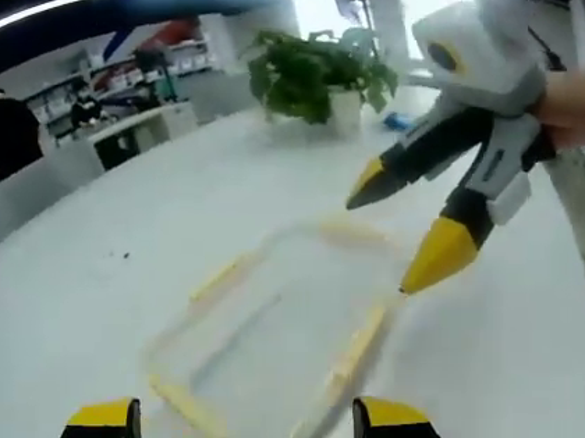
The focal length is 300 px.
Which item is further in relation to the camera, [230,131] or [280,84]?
[230,131]

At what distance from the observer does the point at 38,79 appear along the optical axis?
2.816 meters

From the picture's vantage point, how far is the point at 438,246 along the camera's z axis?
0.486ft

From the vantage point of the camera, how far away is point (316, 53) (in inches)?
23.43

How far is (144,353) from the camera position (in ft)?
0.727

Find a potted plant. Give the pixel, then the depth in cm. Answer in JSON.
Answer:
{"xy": [322, 68], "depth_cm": 59.0}

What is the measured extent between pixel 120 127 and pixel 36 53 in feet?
8.288

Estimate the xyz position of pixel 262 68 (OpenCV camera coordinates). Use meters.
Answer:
(-0.057, -0.357, 0.631)

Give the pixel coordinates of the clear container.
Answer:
(273, 346)

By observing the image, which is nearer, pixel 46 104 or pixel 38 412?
pixel 38 412

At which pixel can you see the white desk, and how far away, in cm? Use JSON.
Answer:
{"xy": [43, 333], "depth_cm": 24.5}

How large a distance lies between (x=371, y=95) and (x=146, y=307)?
71.8 cm

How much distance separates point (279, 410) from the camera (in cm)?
17.3

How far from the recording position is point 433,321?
0.225m

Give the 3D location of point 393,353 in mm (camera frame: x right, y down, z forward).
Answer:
(83, 101, 205)

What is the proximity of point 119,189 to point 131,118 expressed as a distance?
8.927 ft

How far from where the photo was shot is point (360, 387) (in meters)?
0.184

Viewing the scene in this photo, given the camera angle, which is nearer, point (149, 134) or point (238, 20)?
point (149, 134)

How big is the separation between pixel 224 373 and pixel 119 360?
108 mm

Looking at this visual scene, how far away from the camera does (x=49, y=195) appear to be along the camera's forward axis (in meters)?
0.692
